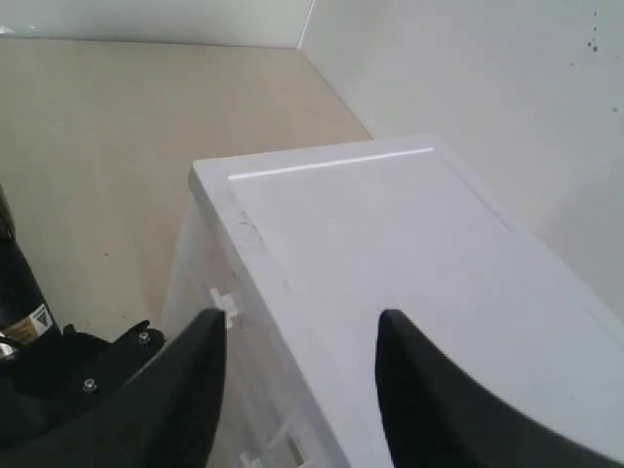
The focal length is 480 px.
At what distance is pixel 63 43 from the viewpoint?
0.775 m

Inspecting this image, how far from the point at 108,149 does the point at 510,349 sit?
53.8 centimetres

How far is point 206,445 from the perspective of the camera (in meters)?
0.098

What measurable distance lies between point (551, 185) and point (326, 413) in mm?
452

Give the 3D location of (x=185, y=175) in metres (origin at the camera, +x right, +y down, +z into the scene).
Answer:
(-0.168, -0.050, 0.647)

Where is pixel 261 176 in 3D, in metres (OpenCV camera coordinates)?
(-0.035, -0.025, 0.344)

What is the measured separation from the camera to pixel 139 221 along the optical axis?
1.866 ft

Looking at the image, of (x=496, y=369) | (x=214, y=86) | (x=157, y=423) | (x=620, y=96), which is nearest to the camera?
(x=157, y=423)

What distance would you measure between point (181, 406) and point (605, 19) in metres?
0.571

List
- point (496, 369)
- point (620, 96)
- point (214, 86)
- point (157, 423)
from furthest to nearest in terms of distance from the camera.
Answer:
point (214, 86)
point (620, 96)
point (496, 369)
point (157, 423)

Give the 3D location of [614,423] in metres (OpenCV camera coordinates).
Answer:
(0.184, 0.128, 0.293)

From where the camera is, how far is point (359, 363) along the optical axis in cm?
27.1

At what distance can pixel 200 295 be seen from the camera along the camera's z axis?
37.9 cm

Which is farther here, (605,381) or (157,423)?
(605,381)

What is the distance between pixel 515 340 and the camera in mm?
317

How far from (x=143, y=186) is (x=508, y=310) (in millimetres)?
455

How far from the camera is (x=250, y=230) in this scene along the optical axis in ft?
1.007

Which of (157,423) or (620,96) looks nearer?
(157,423)

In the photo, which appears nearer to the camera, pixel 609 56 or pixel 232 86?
pixel 609 56

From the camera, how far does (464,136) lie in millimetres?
663

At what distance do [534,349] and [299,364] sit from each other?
0.544ft

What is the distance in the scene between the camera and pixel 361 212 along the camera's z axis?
0.356 meters

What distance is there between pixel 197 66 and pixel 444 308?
68.3 centimetres
